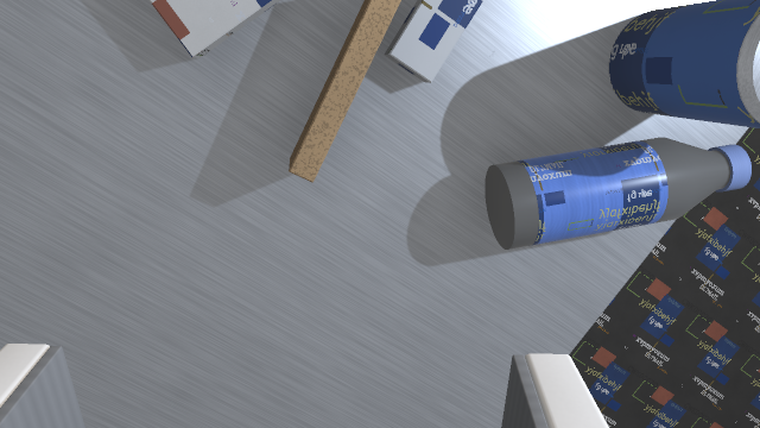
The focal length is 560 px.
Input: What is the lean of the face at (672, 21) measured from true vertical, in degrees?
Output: about 0 deg
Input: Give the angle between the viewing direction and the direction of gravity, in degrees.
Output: about 17 deg
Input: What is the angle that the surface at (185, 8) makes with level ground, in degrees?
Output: about 0 deg
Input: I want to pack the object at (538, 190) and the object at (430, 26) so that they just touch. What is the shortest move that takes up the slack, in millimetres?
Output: about 65 millimeters
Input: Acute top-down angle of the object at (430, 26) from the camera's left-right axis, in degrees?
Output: about 57 deg
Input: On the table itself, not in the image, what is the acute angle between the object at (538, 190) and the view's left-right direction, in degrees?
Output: about 8 deg
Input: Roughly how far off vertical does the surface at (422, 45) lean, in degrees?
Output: about 90 deg
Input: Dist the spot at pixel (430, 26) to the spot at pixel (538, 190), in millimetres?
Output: about 115 millimeters
